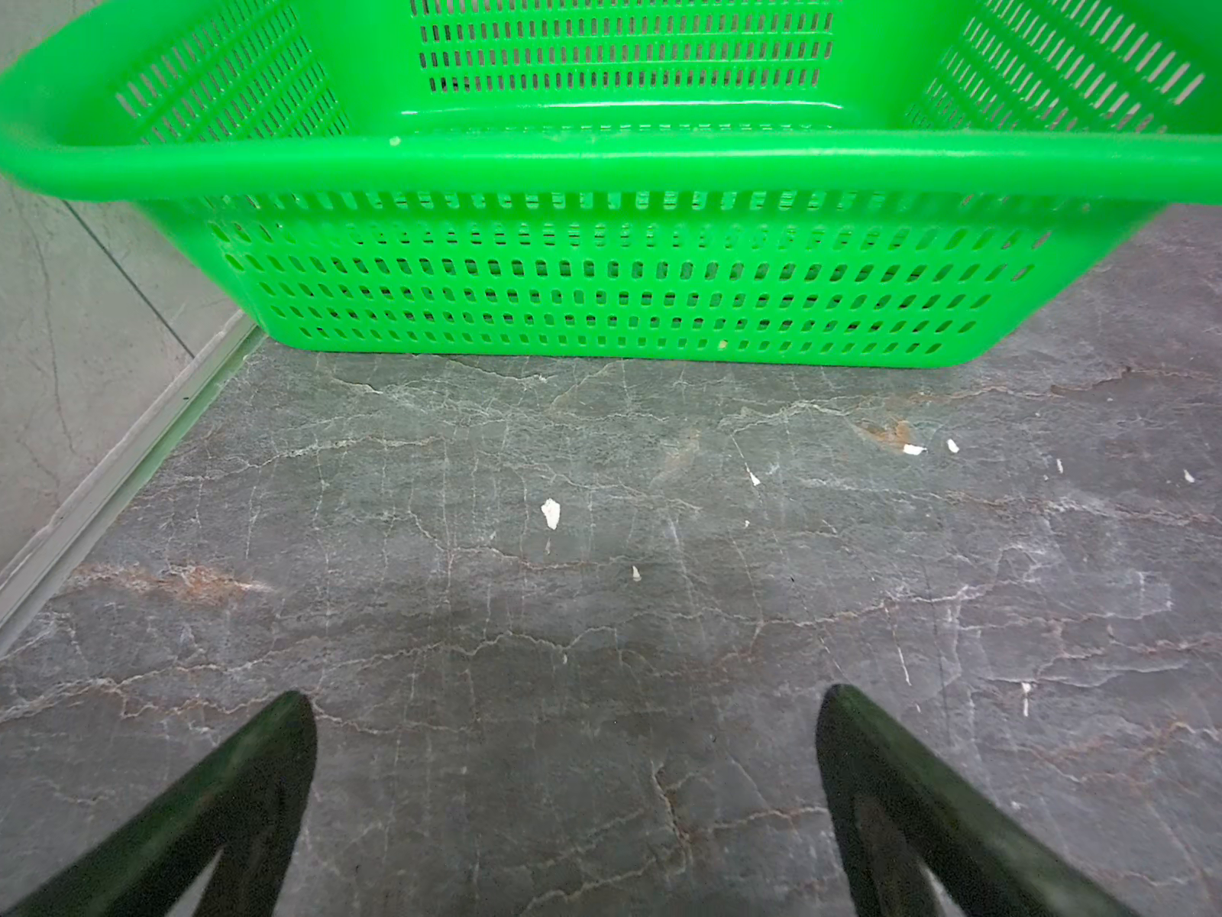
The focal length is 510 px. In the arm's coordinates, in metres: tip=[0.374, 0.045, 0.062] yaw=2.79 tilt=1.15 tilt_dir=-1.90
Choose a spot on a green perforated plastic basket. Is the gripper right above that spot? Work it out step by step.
Green perforated plastic basket: at (627, 159)
Going straight down, the gripper lands at: (573, 776)
Gap right in the image: about 0.017 m
Gap up in the image: about 0.094 m
Image right, in the arm's axes = (cos(yaw), sin(yaw)) = (cos(2.79), sin(2.79)) = (-0.939, 0.344)
Image up, in the arm's axes = (-sin(yaw), cos(yaw)) = (-0.344, -0.939)
Move = gap right * image right + gap up * image up = 0.017 * (-0.939, 0.344) + 0.094 * (-0.344, -0.939) = (-0.048, -0.082) m
Goal = tip + move = (0.374, 0.045) + (-0.048, -0.082) = (0.326, -0.037) m
Distance to move = sqrt((-0.048)^2 + (-0.082)^2) = 0.095 m
Lined up (within 0.02 m)? 0.095 >= 0.02, so no
